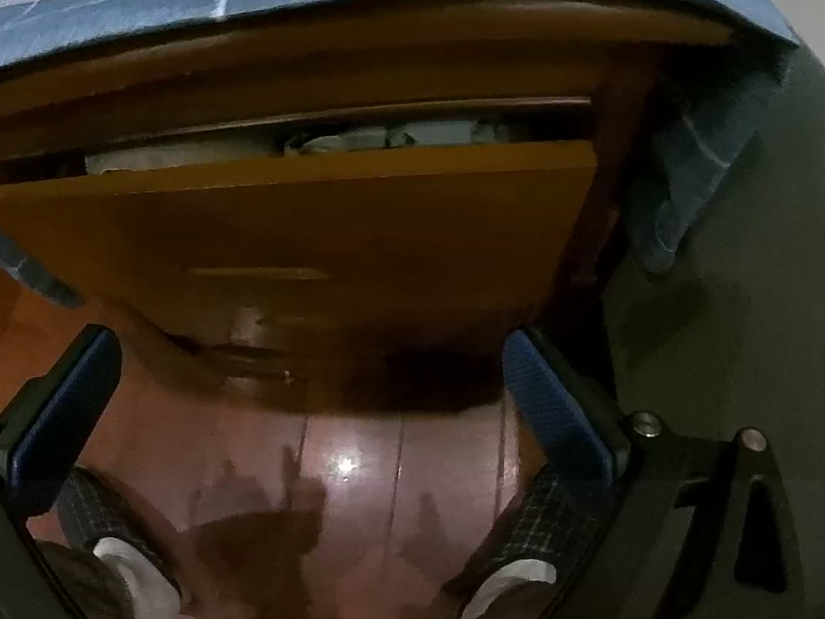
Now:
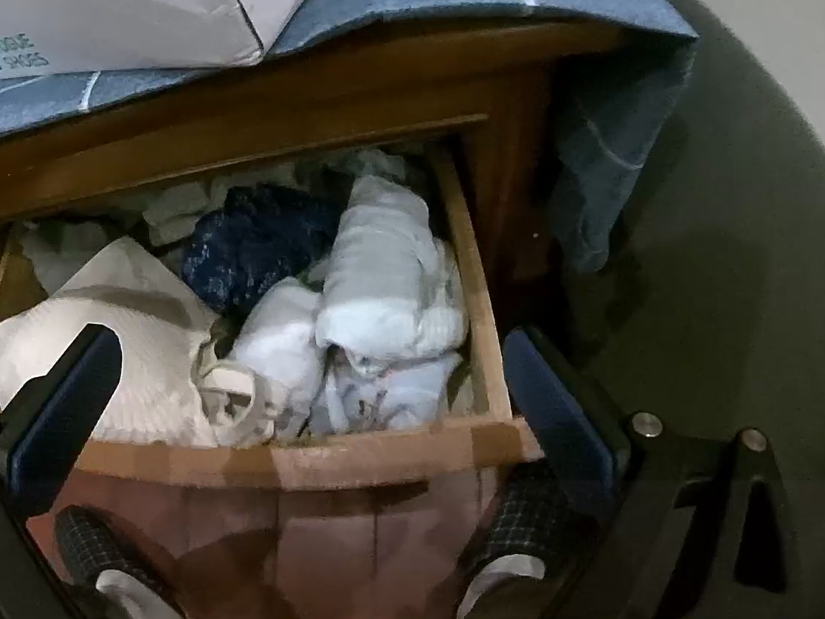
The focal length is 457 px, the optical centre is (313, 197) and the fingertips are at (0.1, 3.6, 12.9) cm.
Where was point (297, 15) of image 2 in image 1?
out of view
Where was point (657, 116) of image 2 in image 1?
[754, 117]
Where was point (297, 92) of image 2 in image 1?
[454, 34]
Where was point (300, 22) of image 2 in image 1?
out of view
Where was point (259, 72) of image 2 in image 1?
[433, 1]
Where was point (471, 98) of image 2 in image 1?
[584, 79]
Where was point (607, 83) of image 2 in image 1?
[711, 80]
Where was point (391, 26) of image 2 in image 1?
out of view
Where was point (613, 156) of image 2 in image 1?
[706, 151]
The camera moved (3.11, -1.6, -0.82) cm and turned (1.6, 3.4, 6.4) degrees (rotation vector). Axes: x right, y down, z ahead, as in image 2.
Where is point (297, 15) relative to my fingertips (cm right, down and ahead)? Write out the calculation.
Same point in image 1: out of view, so can't triangulate
Estimated depth ≈ 11.5 cm
Right of the camera ≈ -0.5 cm
Down from the camera ≈ -4.9 cm
From the fingertips = (right, down, depth) - fingertips = (-0.5, -4.9, 11.5) - (0.1, 3.6, 12.9) = (-0.6, -8.5, -1.4) cm
Would the fingertips close on that exact spot? no
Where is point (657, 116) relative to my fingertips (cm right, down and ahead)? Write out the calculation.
Same point in image 1: (754, 117)
Lens distortion: too large to triangulate
Estimated depth ≈ 12.6 cm
Right of the camera ≈ 12.2 cm
Down from the camera ≈ -2.9 cm
From the fingertips = (right, down, depth) - fingertips = (12.2, -2.9, 12.6) - (0.1, 3.6, 12.9) = (12.1, -6.5, -0.3) cm
Would the fingertips close on that exact spot? no
